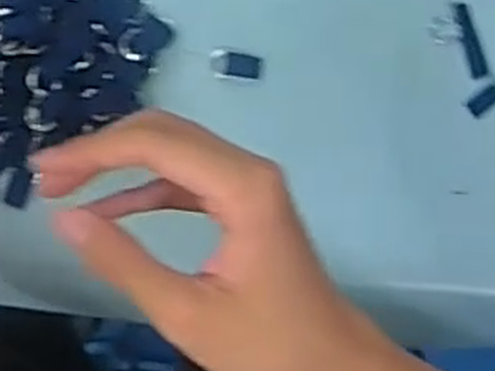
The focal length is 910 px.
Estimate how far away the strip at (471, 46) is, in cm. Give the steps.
Edge pixels: (456, 3), (482, 79)
True size ≈ 4.8 cm
Apparent size = √((482 - 456)² + (79 - 3)²) = 80 px
Depth = focal length × true size / apparent size = 910 × 4.8 / 80 = 54.6 cm
